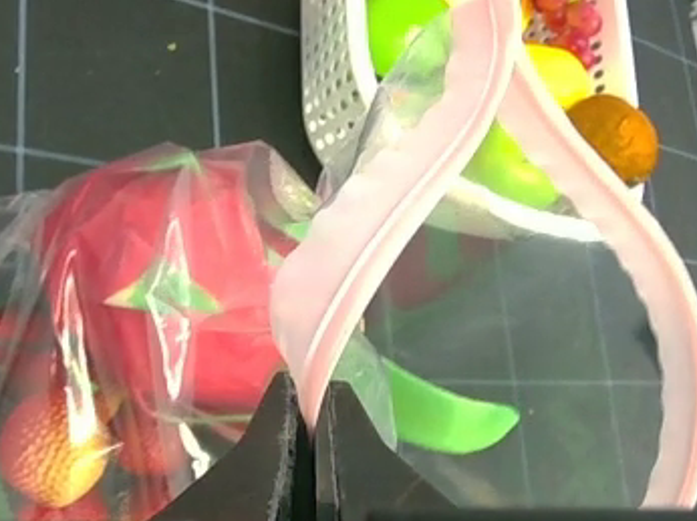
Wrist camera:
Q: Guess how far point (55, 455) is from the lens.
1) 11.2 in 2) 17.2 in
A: 1
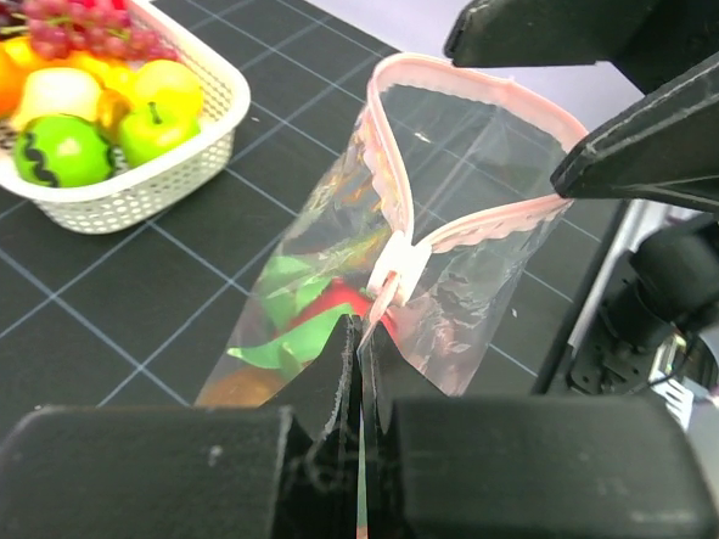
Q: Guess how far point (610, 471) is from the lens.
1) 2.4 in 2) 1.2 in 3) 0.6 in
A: 2
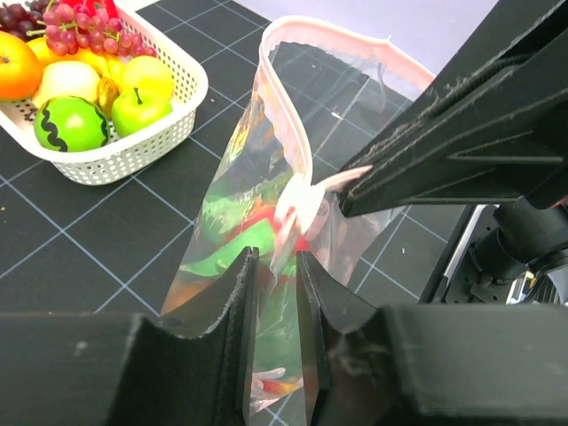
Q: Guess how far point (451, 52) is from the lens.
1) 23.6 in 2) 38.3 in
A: 1
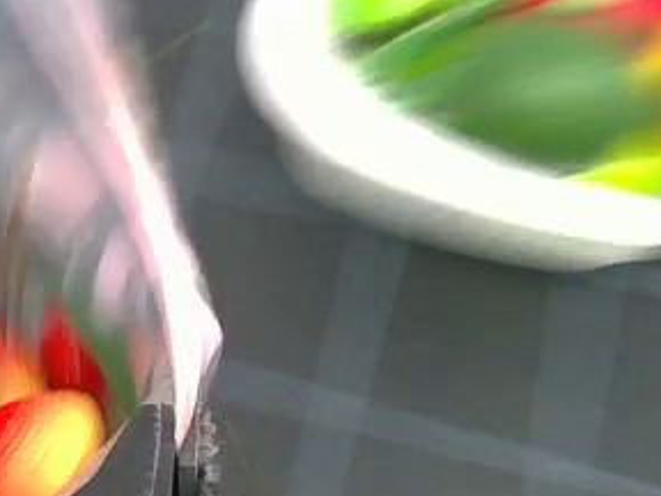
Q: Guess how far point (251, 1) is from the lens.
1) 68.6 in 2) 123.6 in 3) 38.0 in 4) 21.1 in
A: 4
